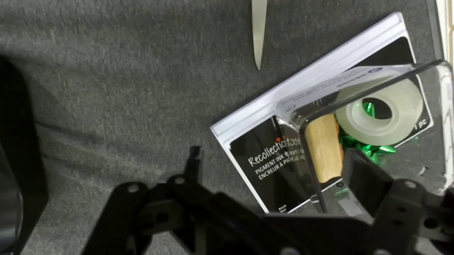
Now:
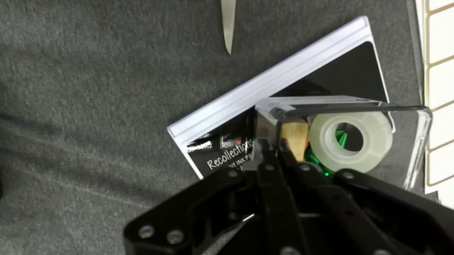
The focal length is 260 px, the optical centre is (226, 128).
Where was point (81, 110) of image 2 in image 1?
[121, 121]
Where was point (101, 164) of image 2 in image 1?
[137, 172]
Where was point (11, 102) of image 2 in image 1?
[61, 114]
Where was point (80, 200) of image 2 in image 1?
hidden
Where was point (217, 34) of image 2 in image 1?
[247, 50]
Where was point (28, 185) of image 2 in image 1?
[71, 191]
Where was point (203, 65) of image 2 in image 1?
[234, 80]
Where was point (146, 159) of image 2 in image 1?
[178, 167]
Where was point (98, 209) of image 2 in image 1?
hidden
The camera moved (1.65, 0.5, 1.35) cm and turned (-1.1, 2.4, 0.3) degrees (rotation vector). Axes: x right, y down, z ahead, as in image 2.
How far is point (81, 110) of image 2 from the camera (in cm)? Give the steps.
Same point in image 1: (121, 121)
Lens distortion: small
With the camera's turn undone = (121, 121) rotated by (1.1, -2.4, -0.3) degrees = (108, 116)
Shift in x = 108 − 81 = 27 px
Pixels from centre = 108 − 226 = -118 px
Depth = (focal length × move right − pixels from centre × move ahead) ÷ shift = (260 × 1.65 − (-118) × 1.35) ÷ 27 = (429 − (-159.3)) ÷ 27 = 588.3 ÷ 27 = 21.8 cm
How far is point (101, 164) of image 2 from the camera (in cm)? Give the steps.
Same point in image 1: (137, 172)
Lens distortion: small
With the camera's turn undone = (137, 172) rotated by (1.1, -2.4, -0.3) degrees = (125, 168)
Shift in x = 125 − 101 = 24 px
Pixels from centre = 125 − 226 = -101 px
Depth = (focal length × move right − pixels from centre × move ahead) ÷ shift = (260 × 1.65 − (-101) × 1.35) ÷ 24 = (429 − (-136.35)) ÷ 24 = 565.35 ÷ 24 = 23.6 cm
